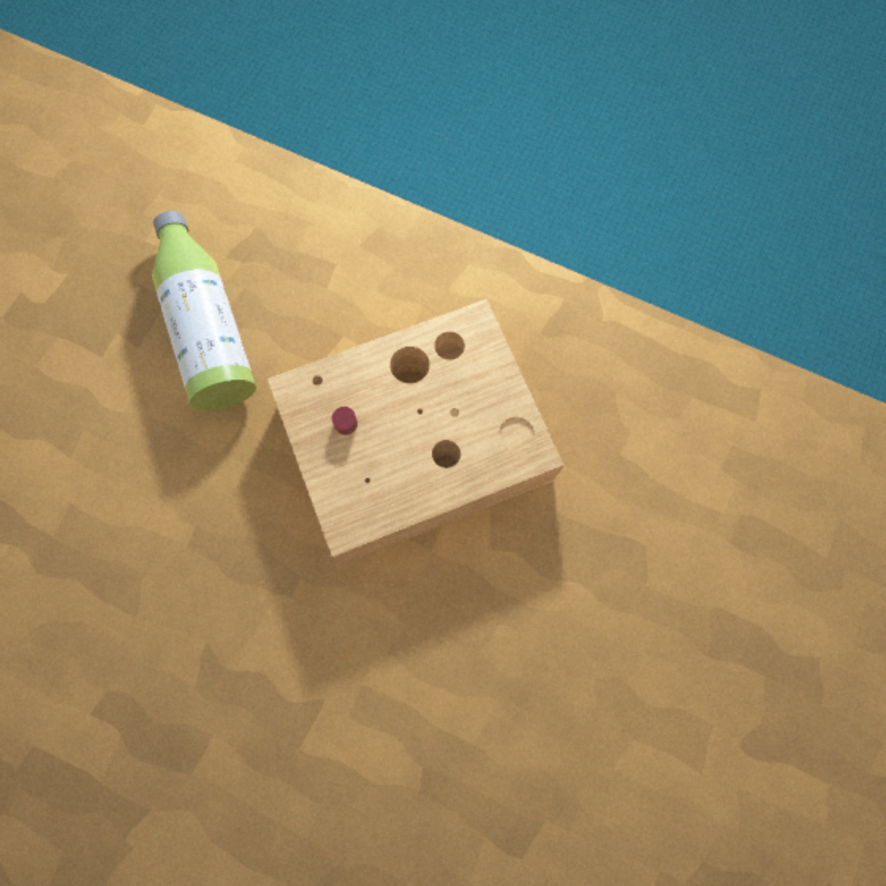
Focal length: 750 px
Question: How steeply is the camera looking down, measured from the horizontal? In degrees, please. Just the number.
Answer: 74

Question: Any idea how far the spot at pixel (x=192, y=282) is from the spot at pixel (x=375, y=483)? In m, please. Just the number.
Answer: 0.249

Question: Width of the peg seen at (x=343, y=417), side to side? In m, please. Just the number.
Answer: 0.020

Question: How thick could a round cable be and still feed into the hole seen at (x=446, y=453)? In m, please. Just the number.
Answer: 0.025

